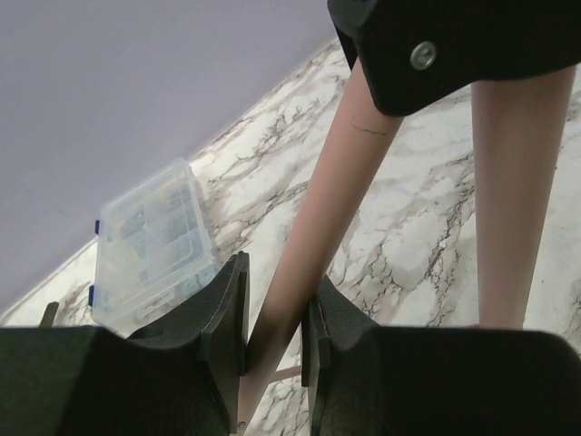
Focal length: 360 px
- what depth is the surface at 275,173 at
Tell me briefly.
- Seen from the camera, the surface at 275,173 lies at a depth of 0.447 meters.
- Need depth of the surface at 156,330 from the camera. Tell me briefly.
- Looking through the camera, the surface at 156,330 is about 0.074 meters away.
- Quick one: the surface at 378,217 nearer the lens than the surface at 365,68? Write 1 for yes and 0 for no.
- 0
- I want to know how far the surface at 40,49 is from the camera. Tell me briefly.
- The surface at 40,49 lies at roughly 0.411 meters from the camera.
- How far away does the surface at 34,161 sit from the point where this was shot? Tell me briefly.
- Looking through the camera, the surface at 34,161 is about 0.454 meters away.
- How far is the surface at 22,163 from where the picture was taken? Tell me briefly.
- The surface at 22,163 sits 0.447 meters from the camera.
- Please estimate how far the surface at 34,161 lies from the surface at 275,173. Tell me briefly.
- Measured point to point, the surface at 34,161 and the surface at 275,173 are 0.311 meters apart.
